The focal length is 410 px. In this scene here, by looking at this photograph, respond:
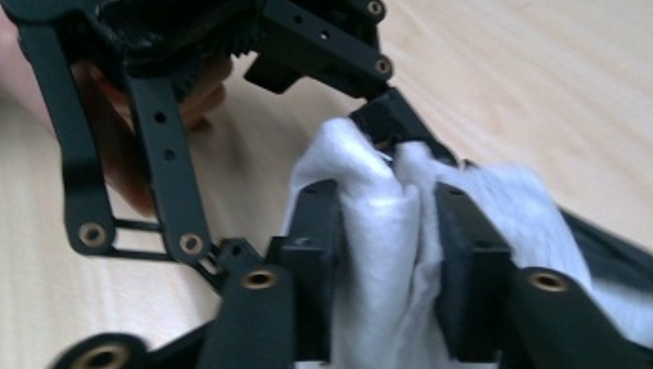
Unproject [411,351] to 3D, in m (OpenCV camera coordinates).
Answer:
(0.018, 0.035, 0.085)

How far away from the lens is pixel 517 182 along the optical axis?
0.107 meters

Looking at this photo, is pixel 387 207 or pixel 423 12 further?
pixel 423 12

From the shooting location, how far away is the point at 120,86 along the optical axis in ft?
0.372

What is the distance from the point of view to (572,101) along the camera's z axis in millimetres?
203

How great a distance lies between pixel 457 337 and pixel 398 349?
0.016 m

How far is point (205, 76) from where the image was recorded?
142 mm

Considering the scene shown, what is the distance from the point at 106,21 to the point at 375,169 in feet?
0.248

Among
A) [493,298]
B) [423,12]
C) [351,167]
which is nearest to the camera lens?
[493,298]

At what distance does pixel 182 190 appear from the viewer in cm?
10.6

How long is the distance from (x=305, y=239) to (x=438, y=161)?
6.0cm

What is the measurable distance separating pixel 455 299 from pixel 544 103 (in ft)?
0.550

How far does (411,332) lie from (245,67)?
0.618 ft

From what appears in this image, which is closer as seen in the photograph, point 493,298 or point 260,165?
point 493,298

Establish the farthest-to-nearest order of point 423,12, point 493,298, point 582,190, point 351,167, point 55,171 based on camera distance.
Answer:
point 423,12 → point 55,171 → point 582,190 → point 351,167 → point 493,298

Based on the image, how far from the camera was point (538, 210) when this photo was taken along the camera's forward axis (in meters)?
0.100

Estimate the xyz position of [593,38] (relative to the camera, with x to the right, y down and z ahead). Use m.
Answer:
(0.156, -0.085, 0.235)

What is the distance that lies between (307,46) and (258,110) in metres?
0.083

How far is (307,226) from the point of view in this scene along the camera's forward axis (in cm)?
7.5

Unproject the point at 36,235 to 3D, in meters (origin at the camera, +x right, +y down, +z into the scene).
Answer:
(-0.118, 0.021, 0.170)

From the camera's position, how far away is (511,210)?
100 mm

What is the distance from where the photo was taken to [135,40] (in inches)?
4.08

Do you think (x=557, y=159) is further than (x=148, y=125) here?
Yes
